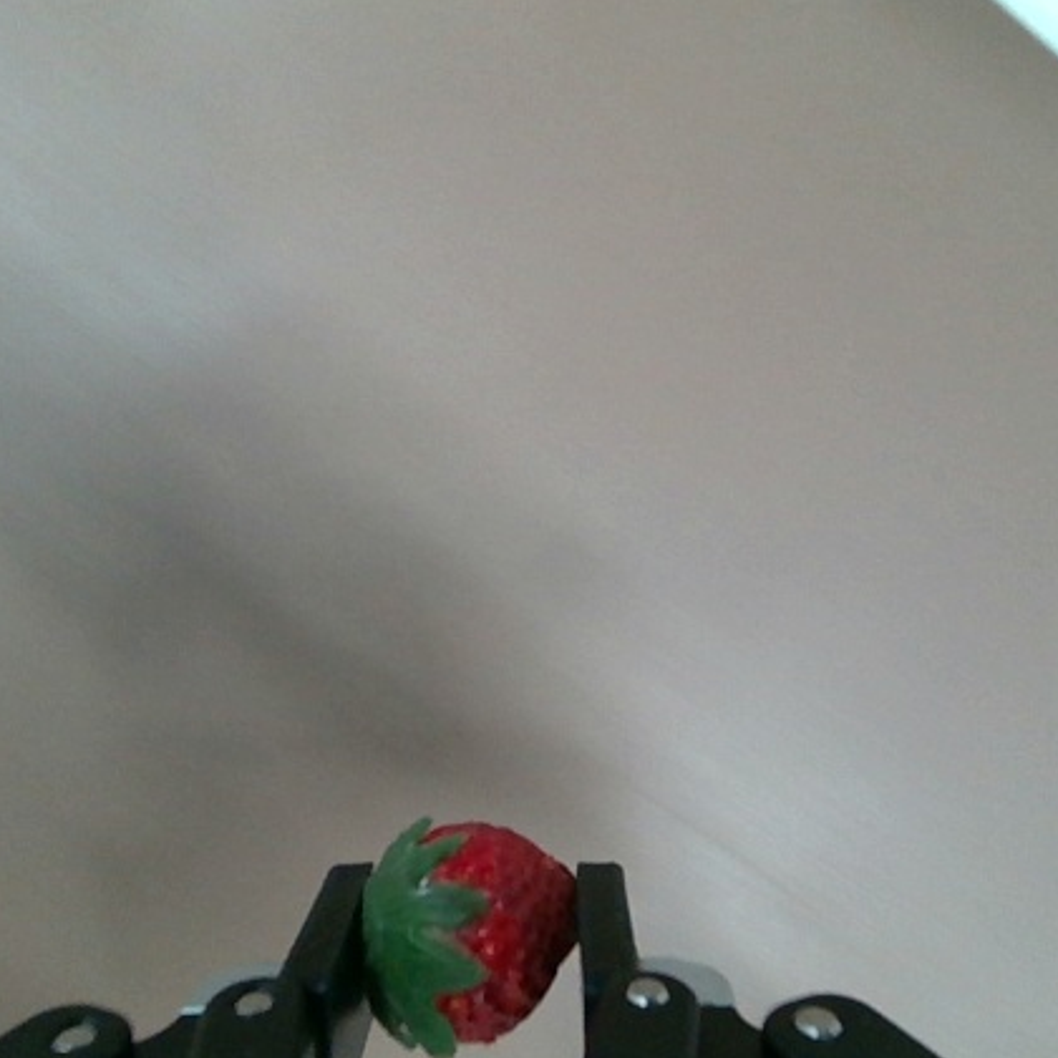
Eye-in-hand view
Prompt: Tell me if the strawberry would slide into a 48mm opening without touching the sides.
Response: Yes

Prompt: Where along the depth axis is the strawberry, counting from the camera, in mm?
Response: 137mm

